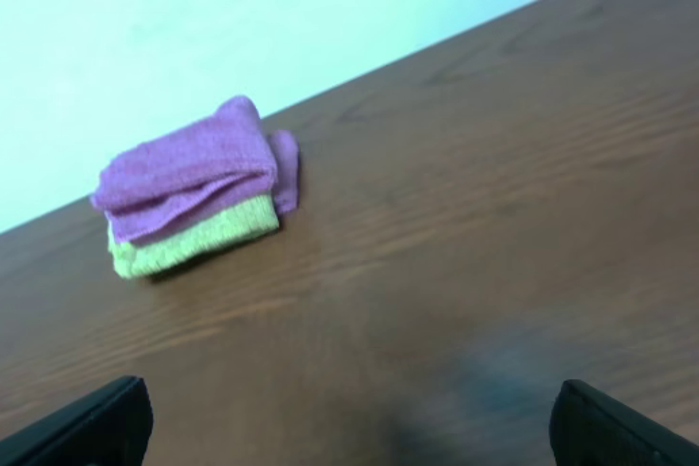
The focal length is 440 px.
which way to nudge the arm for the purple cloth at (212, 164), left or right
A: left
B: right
A
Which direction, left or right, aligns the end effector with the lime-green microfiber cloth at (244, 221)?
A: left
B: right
A
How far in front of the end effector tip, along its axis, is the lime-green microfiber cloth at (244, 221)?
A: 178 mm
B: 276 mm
B
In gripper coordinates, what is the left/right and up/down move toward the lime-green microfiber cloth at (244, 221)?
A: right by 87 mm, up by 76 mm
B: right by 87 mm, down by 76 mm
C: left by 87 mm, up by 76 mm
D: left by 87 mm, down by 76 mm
D
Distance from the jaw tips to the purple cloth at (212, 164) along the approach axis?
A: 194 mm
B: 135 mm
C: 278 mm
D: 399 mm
C
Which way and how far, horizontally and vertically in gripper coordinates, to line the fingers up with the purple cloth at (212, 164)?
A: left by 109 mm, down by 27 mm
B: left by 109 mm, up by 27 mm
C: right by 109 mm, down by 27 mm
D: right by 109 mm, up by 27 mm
A
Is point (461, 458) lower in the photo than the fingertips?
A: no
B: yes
B
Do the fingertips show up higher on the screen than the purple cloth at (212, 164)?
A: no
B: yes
A
